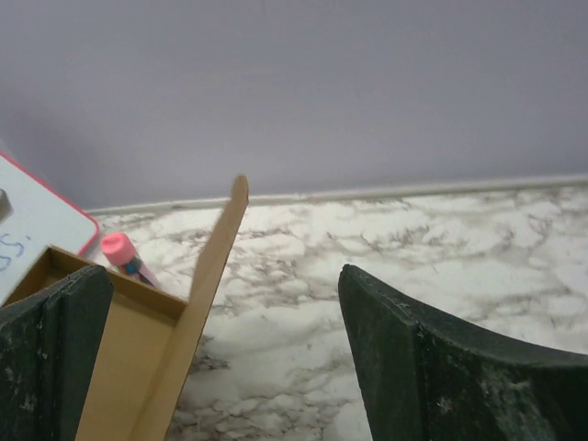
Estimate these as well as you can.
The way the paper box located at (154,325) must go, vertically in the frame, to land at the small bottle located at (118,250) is up.
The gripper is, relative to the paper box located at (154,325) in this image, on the right.
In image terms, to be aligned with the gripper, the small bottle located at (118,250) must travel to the right.
